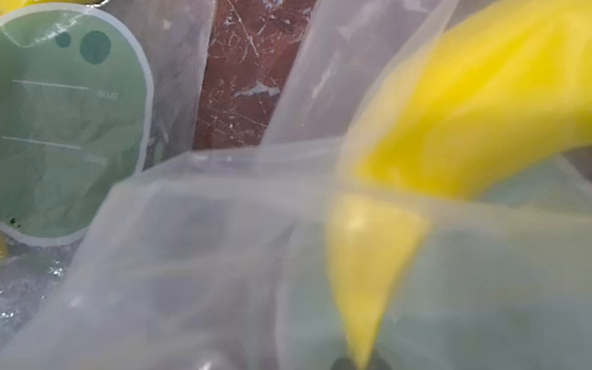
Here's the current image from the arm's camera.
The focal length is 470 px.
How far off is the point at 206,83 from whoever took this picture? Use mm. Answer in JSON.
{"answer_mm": 212}

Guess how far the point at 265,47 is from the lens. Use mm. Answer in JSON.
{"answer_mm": 198}

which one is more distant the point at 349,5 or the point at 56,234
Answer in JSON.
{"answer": "point at 56,234"}

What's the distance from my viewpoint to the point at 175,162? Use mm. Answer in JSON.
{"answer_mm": 205}

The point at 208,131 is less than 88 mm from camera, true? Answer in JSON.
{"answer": false}

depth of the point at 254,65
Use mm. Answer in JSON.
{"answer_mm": 200}

